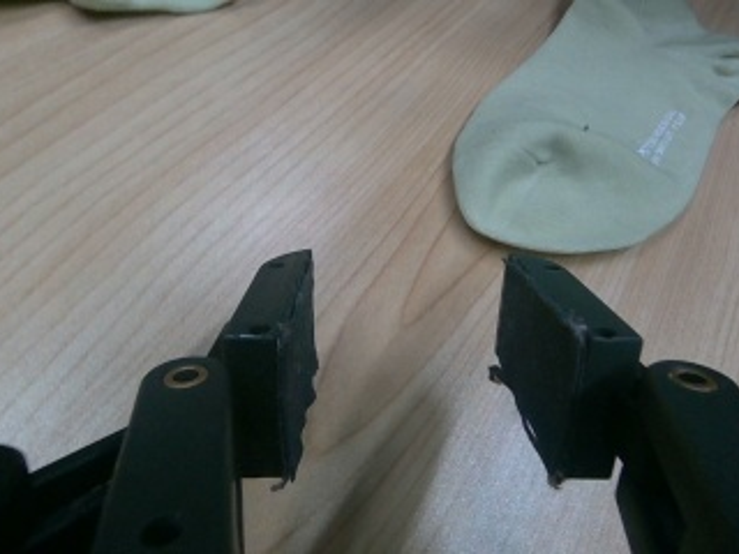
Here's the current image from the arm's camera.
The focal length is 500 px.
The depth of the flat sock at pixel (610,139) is 16.2 cm.
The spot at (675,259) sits 15.9 cm from the camera.
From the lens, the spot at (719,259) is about 16.2 cm away.
